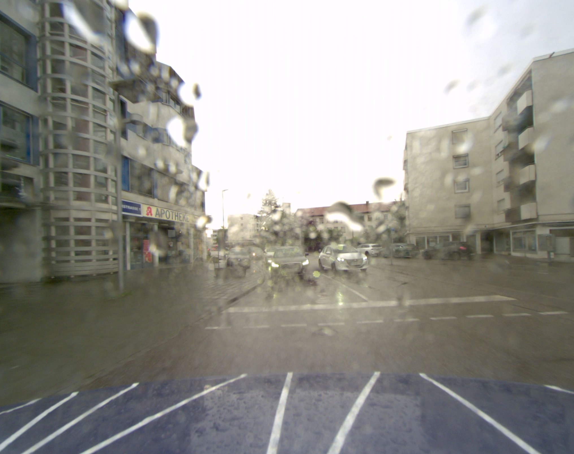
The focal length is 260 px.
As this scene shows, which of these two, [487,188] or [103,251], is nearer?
[103,251]

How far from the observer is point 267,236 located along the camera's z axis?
220ft

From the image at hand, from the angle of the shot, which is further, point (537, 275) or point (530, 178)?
point (530, 178)

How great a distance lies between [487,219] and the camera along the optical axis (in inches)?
1066

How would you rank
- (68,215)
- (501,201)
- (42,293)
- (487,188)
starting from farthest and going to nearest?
(487,188) → (501,201) → (68,215) → (42,293)

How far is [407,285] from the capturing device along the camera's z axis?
9258mm

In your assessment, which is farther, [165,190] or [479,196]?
[479,196]

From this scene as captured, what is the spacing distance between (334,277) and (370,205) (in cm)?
5955

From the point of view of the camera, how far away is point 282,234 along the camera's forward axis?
64822 millimetres

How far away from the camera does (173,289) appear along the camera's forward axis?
9.49m

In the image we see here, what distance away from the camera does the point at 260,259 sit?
2927 cm

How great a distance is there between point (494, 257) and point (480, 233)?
17.3 ft

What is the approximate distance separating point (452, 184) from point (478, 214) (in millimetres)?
4219

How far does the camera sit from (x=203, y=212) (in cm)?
2550

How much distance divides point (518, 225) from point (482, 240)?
11412 millimetres

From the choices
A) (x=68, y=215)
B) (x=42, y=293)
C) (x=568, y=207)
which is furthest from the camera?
(x=568, y=207)

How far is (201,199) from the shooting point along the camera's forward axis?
25.6m

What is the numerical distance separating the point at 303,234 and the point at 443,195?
2883 cm

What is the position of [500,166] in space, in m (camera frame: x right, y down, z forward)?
(20.89, -5.84, 25.35)

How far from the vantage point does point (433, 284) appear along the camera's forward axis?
360 inches

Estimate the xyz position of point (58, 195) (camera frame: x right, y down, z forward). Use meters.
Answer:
(-10.14, -1.36, 11.71)

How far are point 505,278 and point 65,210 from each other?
1831 centimetres

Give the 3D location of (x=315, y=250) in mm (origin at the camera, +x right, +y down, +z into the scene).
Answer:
(5695, 4646, 50545)
